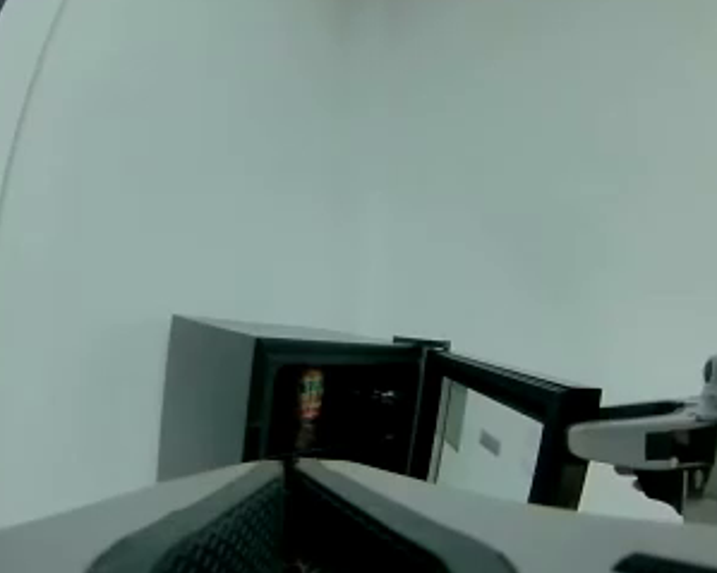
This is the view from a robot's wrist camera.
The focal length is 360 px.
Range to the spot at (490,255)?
98.5cm
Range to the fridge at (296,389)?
67.8cm
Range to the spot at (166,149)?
64.0cm
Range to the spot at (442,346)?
65.1cm
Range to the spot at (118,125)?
54.7cm
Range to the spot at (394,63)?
116.9cm
